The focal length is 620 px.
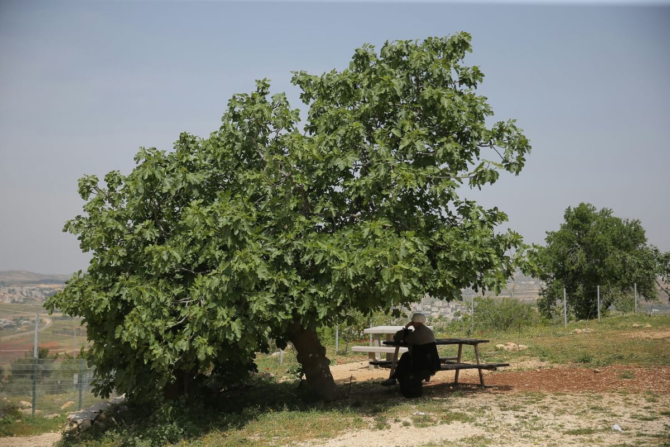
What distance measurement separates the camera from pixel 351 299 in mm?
8031

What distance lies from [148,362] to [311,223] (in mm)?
3015

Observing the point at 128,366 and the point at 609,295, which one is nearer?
the point at 128,366

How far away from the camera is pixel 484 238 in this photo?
816 centimetres

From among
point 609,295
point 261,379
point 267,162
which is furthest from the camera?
point 609,295

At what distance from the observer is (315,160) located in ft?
27.8

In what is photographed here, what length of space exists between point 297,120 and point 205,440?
4.54 metres

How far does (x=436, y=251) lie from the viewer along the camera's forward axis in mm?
8492

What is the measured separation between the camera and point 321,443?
702cm

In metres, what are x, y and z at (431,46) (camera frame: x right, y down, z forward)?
(1.38, -2.53, 8.88)

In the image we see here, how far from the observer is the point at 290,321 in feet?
27.4

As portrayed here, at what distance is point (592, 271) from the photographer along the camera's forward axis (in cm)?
3192

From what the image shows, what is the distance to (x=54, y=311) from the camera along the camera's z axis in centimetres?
880

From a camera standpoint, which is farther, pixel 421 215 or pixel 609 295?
pixel 609 295

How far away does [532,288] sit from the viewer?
6581cm

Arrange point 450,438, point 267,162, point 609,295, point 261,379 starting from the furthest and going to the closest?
point 609,295, point 261,379, point 267,162, point 450,438

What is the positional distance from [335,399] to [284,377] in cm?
362

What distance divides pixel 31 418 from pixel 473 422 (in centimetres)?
738

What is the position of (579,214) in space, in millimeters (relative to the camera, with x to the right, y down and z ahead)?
(13326, -472, 33844)

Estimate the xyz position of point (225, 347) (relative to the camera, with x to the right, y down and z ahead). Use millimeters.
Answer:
(-1490, 1696, 8469)

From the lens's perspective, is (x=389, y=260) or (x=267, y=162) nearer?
(x=389, y=260)

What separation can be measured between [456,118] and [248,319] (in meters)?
3.82

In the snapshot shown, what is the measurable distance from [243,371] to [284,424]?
7.39 ft
